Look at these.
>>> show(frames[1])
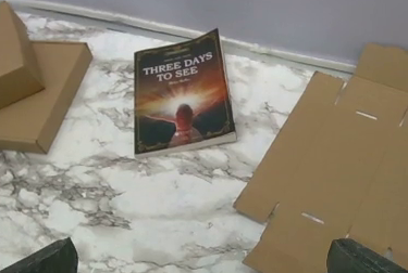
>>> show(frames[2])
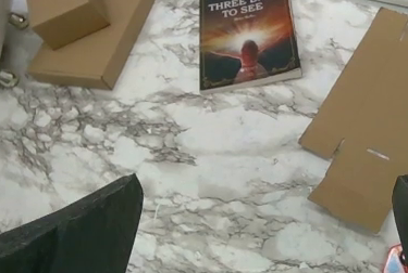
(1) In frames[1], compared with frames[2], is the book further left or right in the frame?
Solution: left
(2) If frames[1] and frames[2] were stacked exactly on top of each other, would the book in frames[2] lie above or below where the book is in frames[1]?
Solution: above
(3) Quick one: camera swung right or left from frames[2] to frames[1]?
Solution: right
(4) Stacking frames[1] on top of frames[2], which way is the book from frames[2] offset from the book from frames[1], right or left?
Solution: right
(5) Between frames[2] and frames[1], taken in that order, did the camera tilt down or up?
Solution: up
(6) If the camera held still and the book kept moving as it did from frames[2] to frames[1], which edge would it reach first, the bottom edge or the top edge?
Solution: the bottom edge
